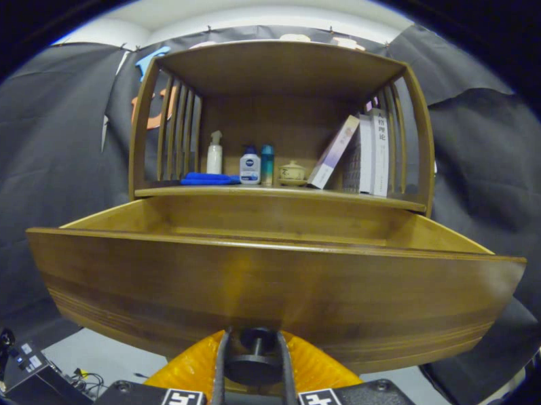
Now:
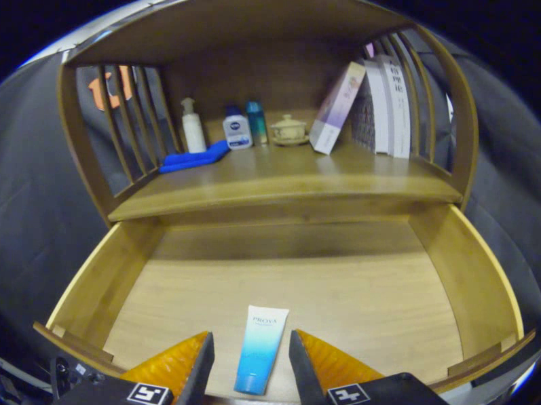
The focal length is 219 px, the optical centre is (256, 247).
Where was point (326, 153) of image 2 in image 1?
[320, 188]
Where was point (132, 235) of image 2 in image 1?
[147, 215]
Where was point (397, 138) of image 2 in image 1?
[377, 178]
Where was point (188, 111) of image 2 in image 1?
[214, 143]
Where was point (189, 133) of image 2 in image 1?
[210, 161]
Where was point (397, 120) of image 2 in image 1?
[378, 163]
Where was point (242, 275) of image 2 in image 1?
hidden
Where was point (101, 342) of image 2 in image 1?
hidden
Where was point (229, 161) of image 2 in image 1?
[240, 186]
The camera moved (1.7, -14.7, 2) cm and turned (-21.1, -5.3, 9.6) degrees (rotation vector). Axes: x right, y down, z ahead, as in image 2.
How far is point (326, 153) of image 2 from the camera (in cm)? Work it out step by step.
Match in image 1: (320, 188)
Lens distortion: too large to triangulate
Depth: about 35.6 cm
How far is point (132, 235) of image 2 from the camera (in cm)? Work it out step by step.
Match in image 1: (147, 215)
Lens distortion: too large to triangulate
Depth: about 33.2 cm
